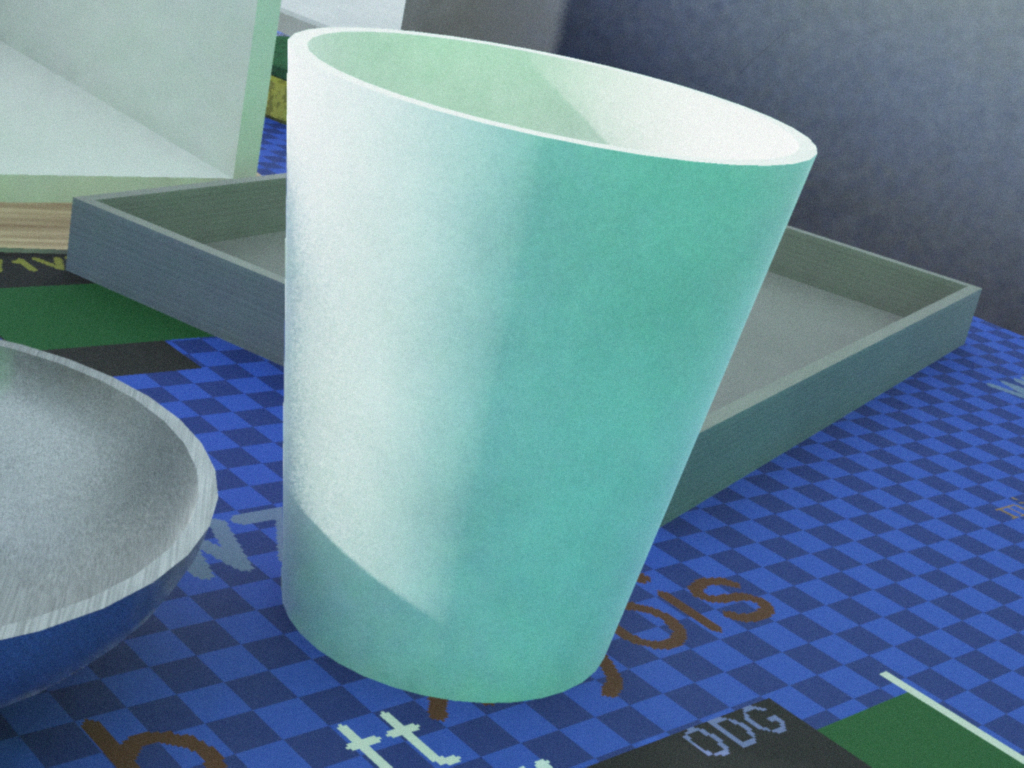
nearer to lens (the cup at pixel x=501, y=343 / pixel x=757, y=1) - the cup at pixel x=501, y=343
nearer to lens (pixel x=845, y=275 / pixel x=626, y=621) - pixel x=626, y=621
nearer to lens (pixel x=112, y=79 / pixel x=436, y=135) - pixel x=436, y=135
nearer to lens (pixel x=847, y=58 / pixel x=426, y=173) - pixel x=426, y=173
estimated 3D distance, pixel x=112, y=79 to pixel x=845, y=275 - 28.7 cm
